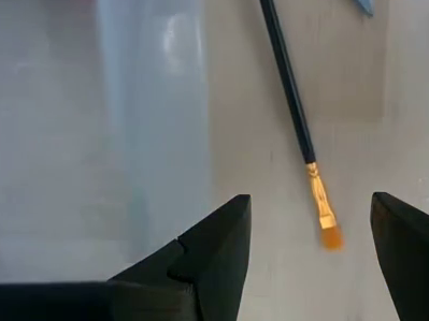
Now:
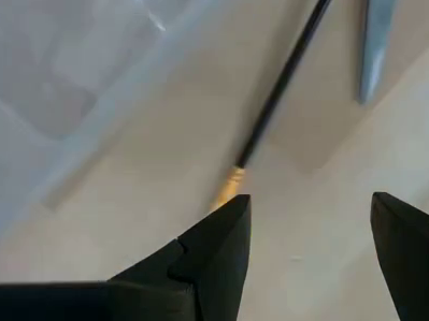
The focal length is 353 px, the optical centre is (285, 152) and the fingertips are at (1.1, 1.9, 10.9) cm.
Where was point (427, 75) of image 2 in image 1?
out of view
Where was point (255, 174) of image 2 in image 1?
[329, 157]
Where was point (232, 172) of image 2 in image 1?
[308, 169]
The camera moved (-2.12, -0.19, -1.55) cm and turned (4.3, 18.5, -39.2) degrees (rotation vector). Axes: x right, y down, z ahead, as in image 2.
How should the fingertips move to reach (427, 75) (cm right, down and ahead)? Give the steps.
Match in image 1: out of view, so can't triangulate
Depth by eye ≈ 16.5 cm
Right of the camera = (x − centre x) × depth / focal length = (427 − 285) × 16.5 / 353 = 6.6 cm
Down from the camera = (y − centre y) × depth / focal length = (75 − 152) × 16.5 / 353 = -3.6 cm
From the fingertips = (right, down, depth) − fingertips = (6.6, -3.6, 16.5) − (1.1, 1.9, 10.9) = (5.5, -5.5, 5.6) cm
Between the fingers? no
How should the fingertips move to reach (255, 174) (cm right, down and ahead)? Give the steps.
Match in image 1: (329, 157)
Lens distortion: small
With the camera's turn undone = (329, 157) rotated by (-4.3, -18.5, 39.2) degrees = (200, 171)
Shift in x = 200 − 255 = -55 px
Pixels from centre = 200 − 285 = -85 px
Depth = (focal length × move right − pixels from centre × move ahead) / shift = (353 × (-2.12) − (-85) × (-1.55)) / (-55) = (-748.36 − 131.75) / (-55) = -880.11 / (-55) = 16.0 cm
Right of the camera = (x − centre x) × depth / focal length = (255 − 285) × 16.0 / 353 = -1.4 cm
Down from the camera = (y − centre y) × depth / focal length = (174 − 152) × 16.0 / 353 = 1.0 cm
From the fingertips = (right, down, depth) − fingertips = (-1.4, 1.0, 16.0) − (1.1, 1.9, 10.9) = (-2.5, -0.9, 5.1) cm
Between the fingers? no
